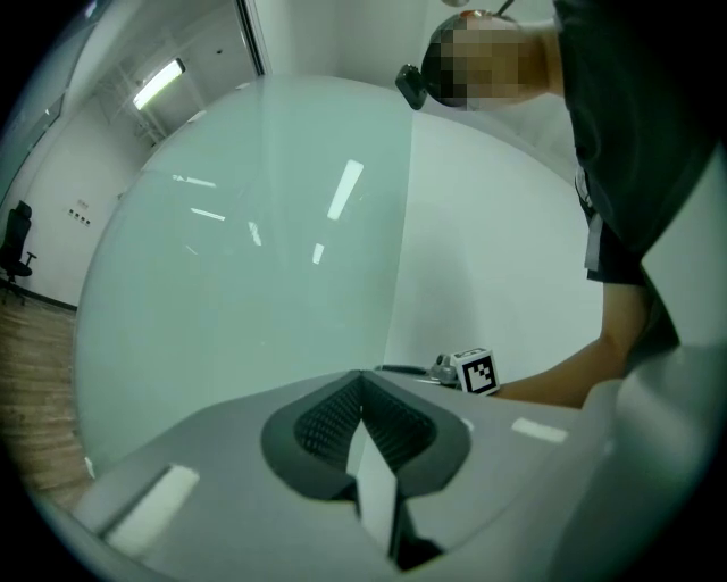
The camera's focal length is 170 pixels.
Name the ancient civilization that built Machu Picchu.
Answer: The Inca
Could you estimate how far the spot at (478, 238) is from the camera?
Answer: The image puts the spot at (478, 238) at a depth of 46.2 cm.
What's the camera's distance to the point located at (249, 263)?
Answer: The camera depth at the point located at (249, 263) is 46.0 cm.
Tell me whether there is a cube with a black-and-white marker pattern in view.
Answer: Yes, there is.
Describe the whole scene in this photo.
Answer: A fisheye view shows dark gripper fingers over a glossy pale surface, with a large pale green glassy panel and white walls behind. On the right, a person in a dark shirt with a pixelated face and a head-mounted device reaches toward a cube with a black-and-white marker. At the left, a black office chair stands on a wood-look floor, and a bright light hangs from the ceiling.
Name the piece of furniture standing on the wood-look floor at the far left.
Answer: A black office chair
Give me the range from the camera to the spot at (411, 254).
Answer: The image puts the spot at (411, 254) at a depth of 48.2 cm.
